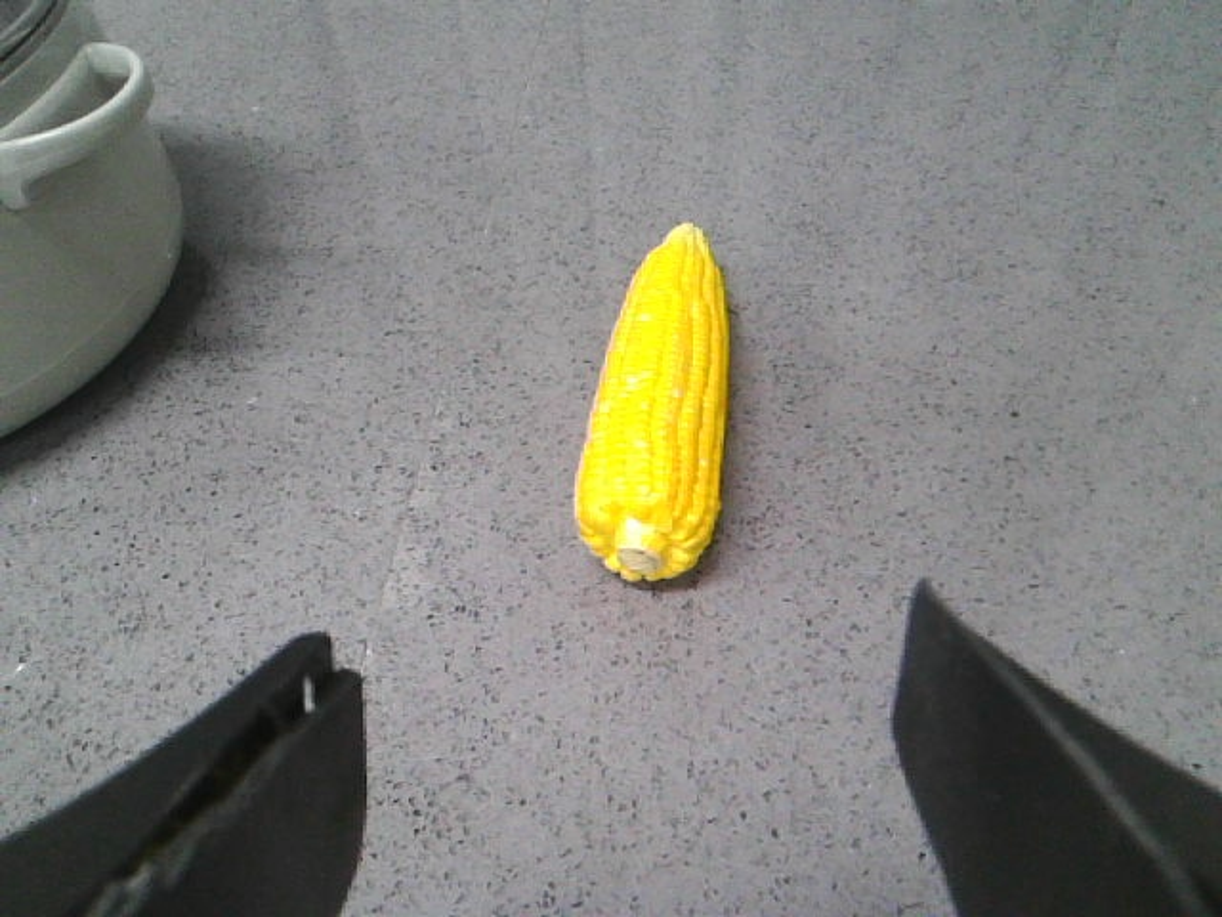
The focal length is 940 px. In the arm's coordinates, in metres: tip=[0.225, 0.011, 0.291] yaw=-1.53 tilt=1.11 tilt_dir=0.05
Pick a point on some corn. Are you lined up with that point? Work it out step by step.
Corn: pixel (646, 501)
Going straight down, the gripper lands: below the picture
Error right in the picture ≈ 0.004 m
Error up in the picture ≈ 0.136 m
Picture right, in the arm's axes = (cos(yaw), sin(yaw)) = (cos(-1.53), sin(-1.53)) = (0.041, -0.999)
Picture up, in the arm's axes = (-sin(yaw), cos(yaw)) = (0.999, 0.041)
Move = error right × picture right + error up × picture up = 0.004 × (0.041, -0.999) + 0.136 × (0.999, 0.041) = (0.136, 0.002) m
New position = tip + move = (0.225, 0.011) + (0.136, 0.002) = (0.361, 0.013) m
Length of the move = √(0.136² + 0.002²) = 0.136 m
Lined up (within 0.02 m)? 0.136 ≥ 0.02, so no
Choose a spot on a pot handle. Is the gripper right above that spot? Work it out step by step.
Pot handle: pixel (44, 144)
Going straight down, the gripper lands: below the picture
Error right in the picture ≈ -0.188 m
Error up in the picture ≈ 0.229 m
Picture right, in the arm's axes = (cos(yaw), sin(yaw)) = (cos(-1.53), sin(-1.53)) = (0.041, -0.999)
Picture up, in the arm's axes = (-sin(yaw), cos(yaw)) = (0.999, 0.041)
Move = error right × picture right + error up × picture up = -0.188 × (0.041, -0.999) + 0.229 × (0.999, 0.041) = (0.221, 0.197) m
New position = tip + move = (0.225, 0.011) + (0.221, 0.197) = (0.446, 0.208) m
Length of the move = √(0.221² + 0.197²) = 0.296 m
Lined up (within 0.02 m)? 0.296 ≥ 0.02, so no
